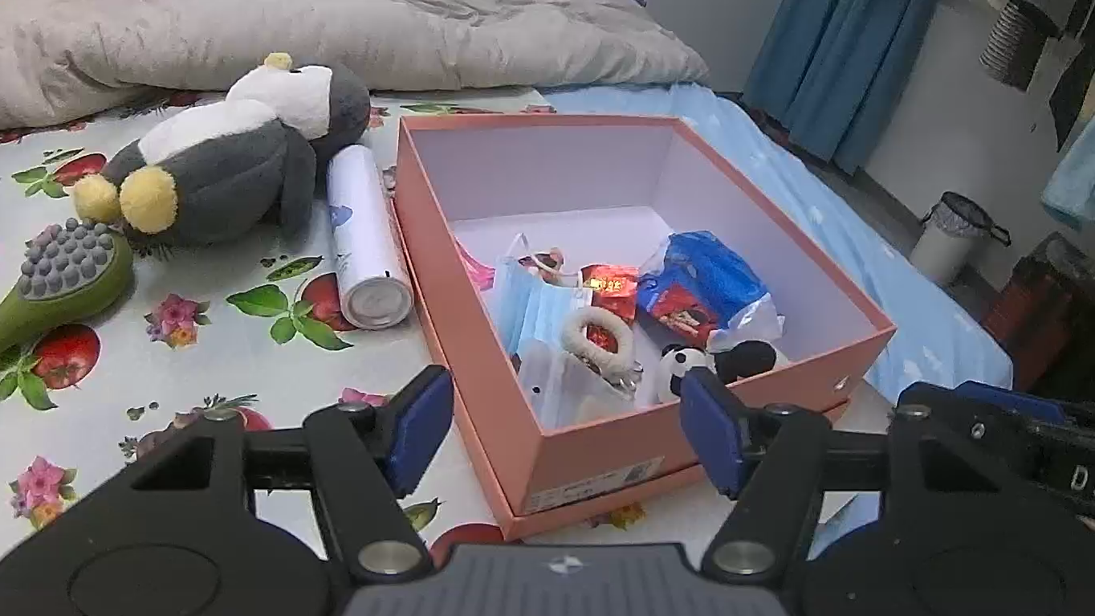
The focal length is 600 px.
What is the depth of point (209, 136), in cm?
41.8
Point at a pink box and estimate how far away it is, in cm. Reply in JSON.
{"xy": [590, 185], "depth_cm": 64.5}
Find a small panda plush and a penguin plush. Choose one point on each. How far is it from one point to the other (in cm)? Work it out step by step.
Small panda plush: pixel (751, 356), depth: about 40.7 cm
Penguin plush: pixel (219, 168), depth: about 40.2 cm
Gap across the image: about 41.9 cm
Depth gap = 40.7 - 40.2 = 0.5 cm
Distance = sqrt(gap across the image^2 + depth gap^2) = sqrt(41.9^2 + 0.5^2) = 41.9 cm
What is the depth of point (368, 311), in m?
0.441
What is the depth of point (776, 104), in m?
2.481
